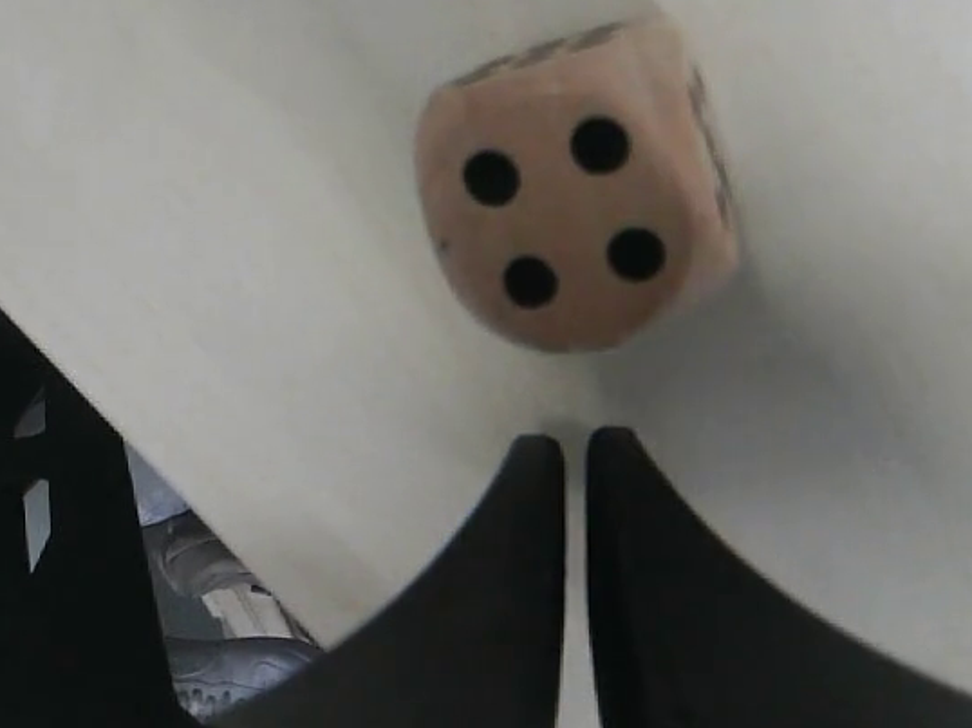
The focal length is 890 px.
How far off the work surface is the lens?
~11.1 centimetres.
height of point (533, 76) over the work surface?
~2.4 centimetres.
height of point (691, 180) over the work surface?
~2.6 centimetres.
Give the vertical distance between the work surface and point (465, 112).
~2.6 centimetres.
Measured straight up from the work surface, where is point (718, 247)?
~2.5 centimetres.
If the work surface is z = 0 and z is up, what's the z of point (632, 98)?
~2.6 centimetres.
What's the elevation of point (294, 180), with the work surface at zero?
~0.0 centimetres.
